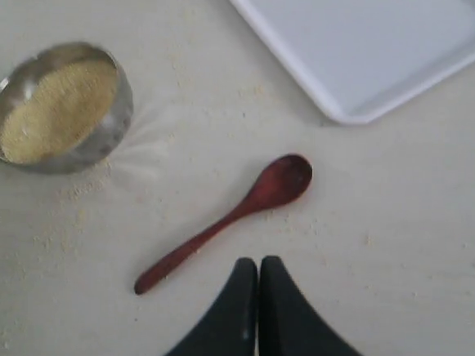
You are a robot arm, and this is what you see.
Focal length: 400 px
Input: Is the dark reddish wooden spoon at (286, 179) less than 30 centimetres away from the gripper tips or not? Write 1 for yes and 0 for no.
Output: 1
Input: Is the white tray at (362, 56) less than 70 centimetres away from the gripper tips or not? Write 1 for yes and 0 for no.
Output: 1
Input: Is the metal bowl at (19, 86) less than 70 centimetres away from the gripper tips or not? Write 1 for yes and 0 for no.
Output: 1
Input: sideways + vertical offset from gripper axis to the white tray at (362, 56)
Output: right: 10.0 centimetres, then up: 4.7 centimetres
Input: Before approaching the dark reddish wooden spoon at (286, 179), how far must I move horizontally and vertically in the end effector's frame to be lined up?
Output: right: 2.5 centimetres, then down: 4.4 centimetres
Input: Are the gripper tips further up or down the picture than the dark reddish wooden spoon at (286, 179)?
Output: down
